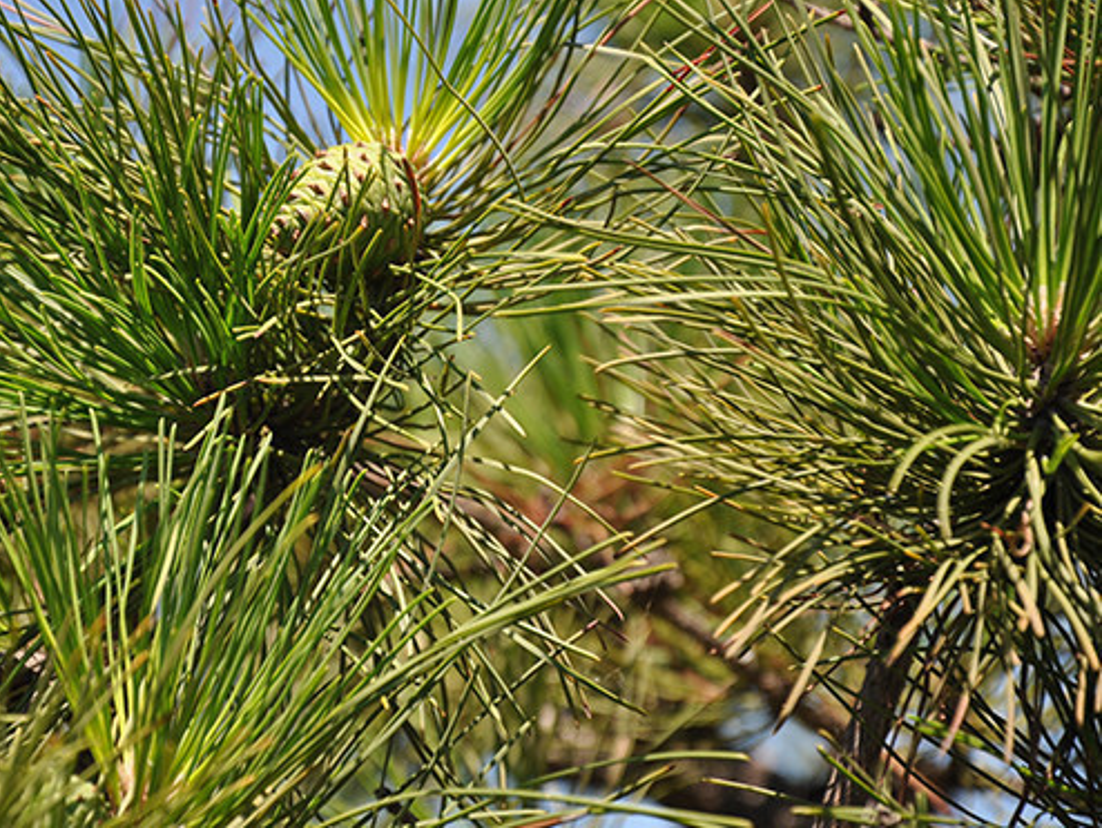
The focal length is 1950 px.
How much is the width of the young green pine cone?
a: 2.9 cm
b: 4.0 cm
b
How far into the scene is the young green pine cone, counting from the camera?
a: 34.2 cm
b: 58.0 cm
b
